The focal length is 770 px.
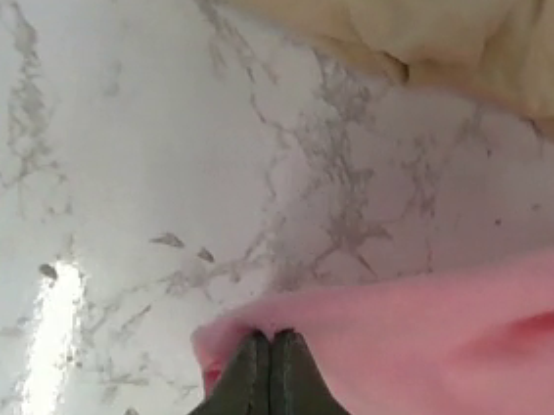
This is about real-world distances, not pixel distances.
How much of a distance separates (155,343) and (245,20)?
17.2 centimetres

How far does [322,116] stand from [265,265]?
8.3 centimetres

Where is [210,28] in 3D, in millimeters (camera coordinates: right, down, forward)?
(-34, -91, 401)

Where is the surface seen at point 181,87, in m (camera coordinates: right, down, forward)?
(-0.049, -0.061, 0.398)

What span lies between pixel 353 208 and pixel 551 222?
0.355 ft

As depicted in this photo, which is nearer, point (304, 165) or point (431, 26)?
point (431, 26)

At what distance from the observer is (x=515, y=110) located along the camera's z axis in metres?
0.386

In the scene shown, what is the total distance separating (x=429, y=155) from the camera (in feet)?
1.338

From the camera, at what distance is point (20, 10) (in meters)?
0.392

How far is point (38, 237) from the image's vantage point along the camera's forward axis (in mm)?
386

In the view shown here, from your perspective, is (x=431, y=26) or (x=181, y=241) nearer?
(x=431, y=26)

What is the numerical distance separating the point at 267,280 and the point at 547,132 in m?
0.164

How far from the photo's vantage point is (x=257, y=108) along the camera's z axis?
401 millimetres

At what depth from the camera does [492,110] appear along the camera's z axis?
1.353 feet

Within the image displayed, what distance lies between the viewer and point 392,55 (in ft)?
1.105

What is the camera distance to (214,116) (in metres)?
0.398

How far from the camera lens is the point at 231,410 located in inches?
4.07

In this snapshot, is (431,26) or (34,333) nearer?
(431,26)

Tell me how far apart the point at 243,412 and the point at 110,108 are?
1.023 feet

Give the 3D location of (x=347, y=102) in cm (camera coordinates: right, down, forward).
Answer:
(3.7, -5.4, 40.5)

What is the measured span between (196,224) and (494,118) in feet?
0.550
